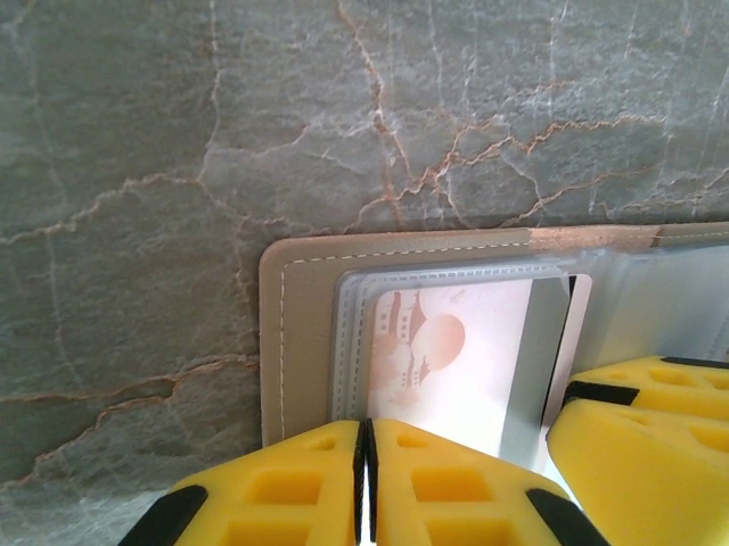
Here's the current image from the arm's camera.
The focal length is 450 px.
What is the distance between the card holder seen at x=299, y=341 and point x=581, y=294, measured point to point (inches)? Round it.
=> 3in
Estimate the distance that separates point x=557, y=139 and the credit card seen at x=451, y=352. In inches, please. Round it.
=> 2in
Tell me the distance between point x=499, y=36 and point x=238, y=312. In inches, please. Round it.
=> 3in
What depth does the camera see point x=499, y=36 at (inches)? Round it.
=> 3in
